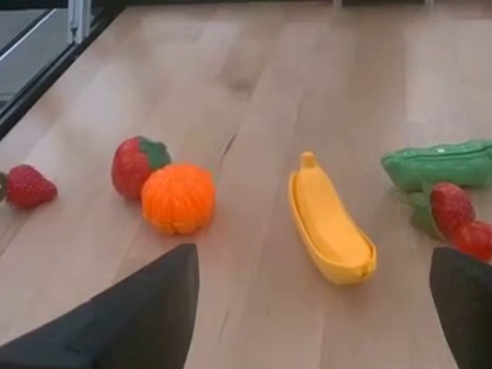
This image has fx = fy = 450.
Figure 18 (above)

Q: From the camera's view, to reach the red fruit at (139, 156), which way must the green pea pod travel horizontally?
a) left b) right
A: a
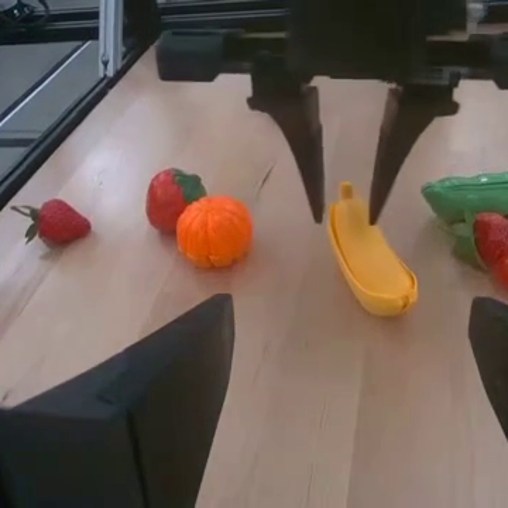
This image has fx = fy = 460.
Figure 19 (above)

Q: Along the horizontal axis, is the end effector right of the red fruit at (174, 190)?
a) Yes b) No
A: a
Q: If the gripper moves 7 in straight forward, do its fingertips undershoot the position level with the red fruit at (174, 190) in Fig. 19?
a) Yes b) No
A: a
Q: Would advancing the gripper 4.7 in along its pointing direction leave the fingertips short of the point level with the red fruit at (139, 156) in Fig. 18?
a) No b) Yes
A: b
